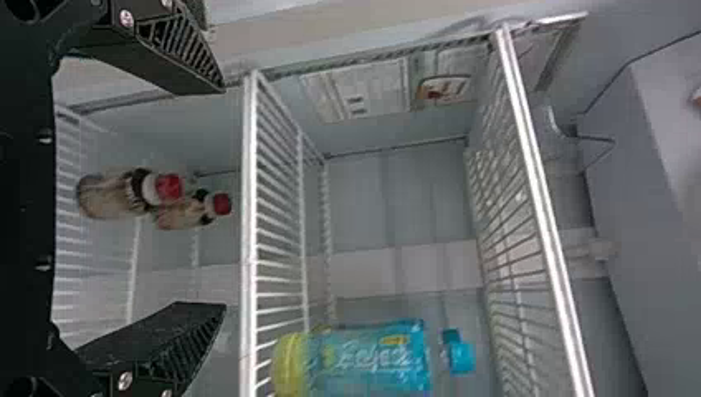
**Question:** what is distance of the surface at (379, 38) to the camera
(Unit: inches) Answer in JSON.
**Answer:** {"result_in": 15.9}

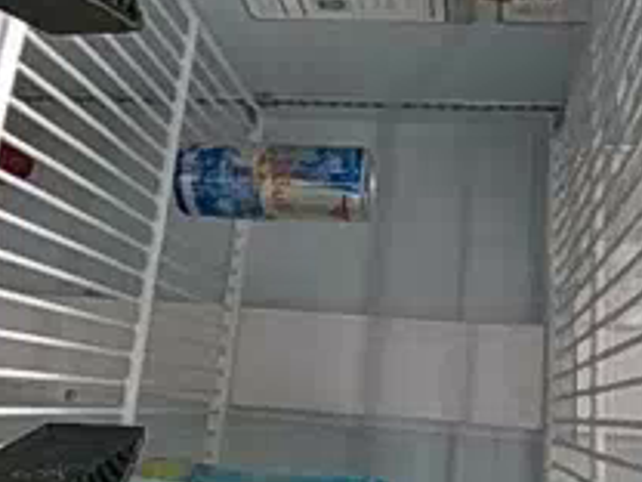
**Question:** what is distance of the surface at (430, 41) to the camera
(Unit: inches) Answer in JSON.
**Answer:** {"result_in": 19.5}

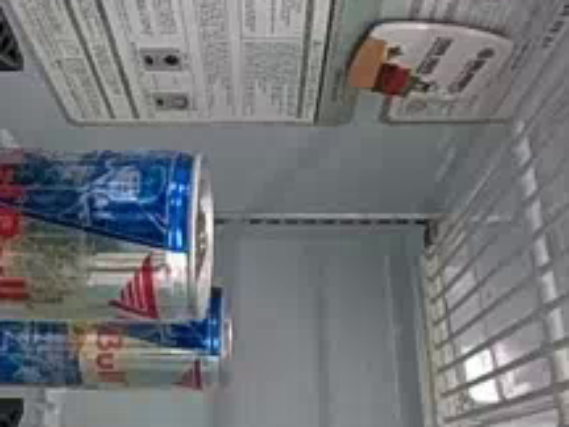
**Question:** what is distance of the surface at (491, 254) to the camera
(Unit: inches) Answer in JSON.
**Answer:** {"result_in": 14.4}

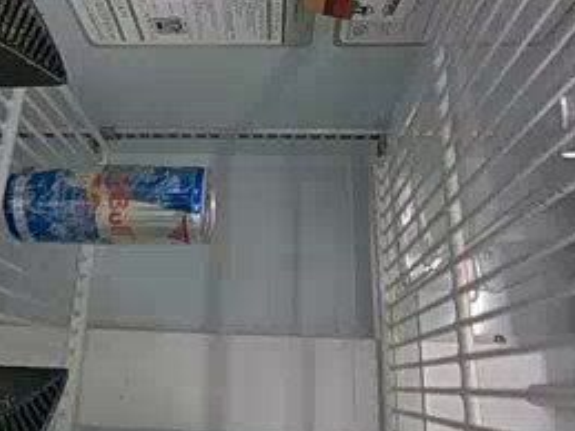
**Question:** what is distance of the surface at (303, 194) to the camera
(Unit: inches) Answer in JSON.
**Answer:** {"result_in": 19.5}

